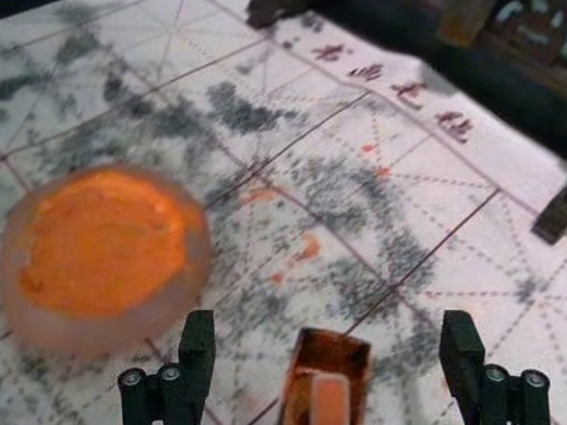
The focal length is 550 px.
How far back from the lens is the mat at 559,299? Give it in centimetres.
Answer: 26.2 cm
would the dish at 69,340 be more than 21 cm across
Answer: no
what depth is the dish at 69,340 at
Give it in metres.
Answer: 0.220 m
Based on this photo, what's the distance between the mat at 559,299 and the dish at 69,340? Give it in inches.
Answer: 8.7 in
